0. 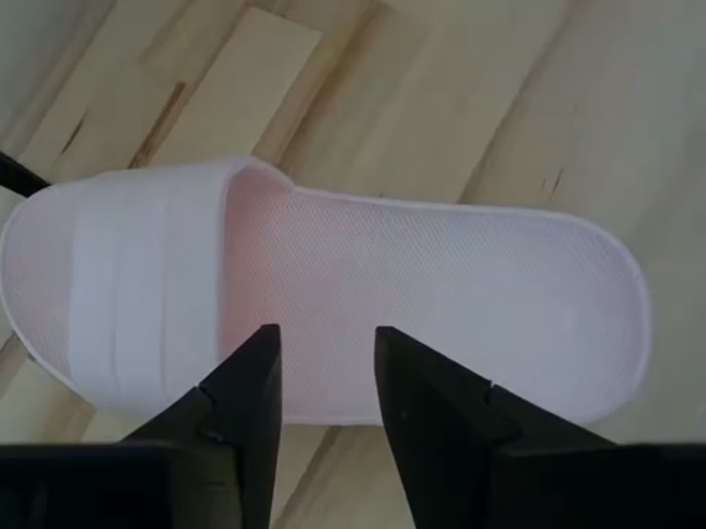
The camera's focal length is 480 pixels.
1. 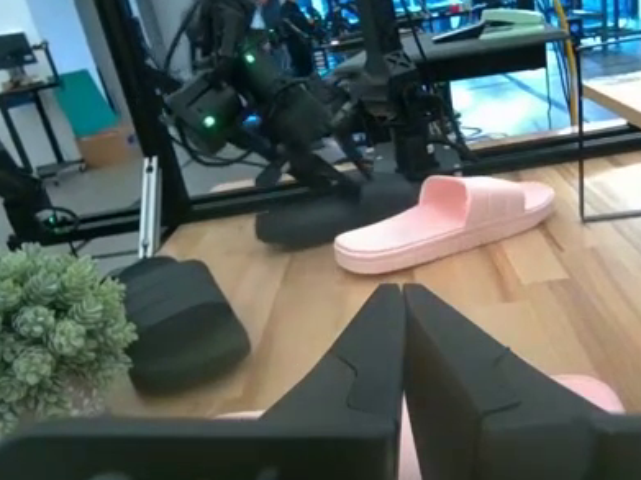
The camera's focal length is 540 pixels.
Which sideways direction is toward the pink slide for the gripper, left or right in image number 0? left
